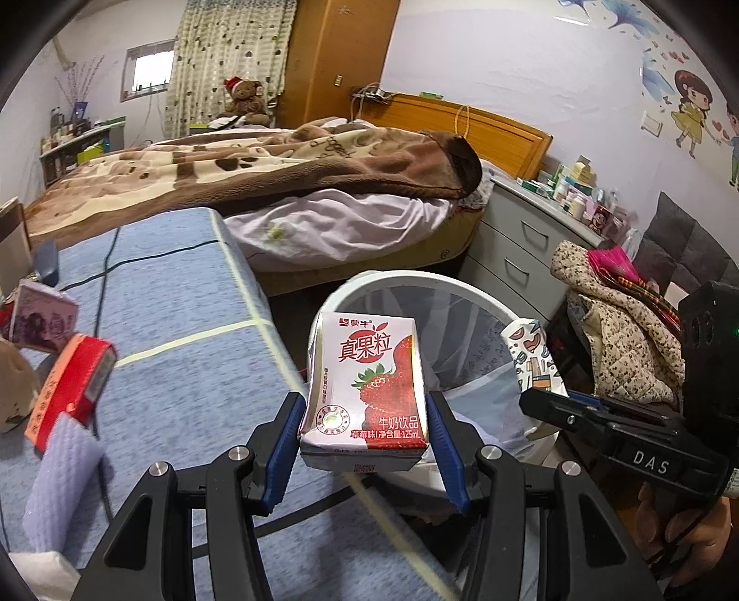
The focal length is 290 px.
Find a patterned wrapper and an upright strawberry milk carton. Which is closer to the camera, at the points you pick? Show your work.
Patterned wrapper: pixel (531, 356), depth ≈ 17.2 cm
Upright strawberry milk carton: pixel (366, 386), depth ≈ 11.8 cm
Compare the depths: 11.8 < 17.2
Closer to the camera: upright strawberry milk carton
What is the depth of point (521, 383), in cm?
16.4
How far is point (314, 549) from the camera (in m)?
0.12
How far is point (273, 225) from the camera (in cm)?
52.5
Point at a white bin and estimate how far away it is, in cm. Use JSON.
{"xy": [462, 287], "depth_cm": 31.9}
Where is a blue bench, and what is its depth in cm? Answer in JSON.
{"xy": [176, 333], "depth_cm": 20.0}
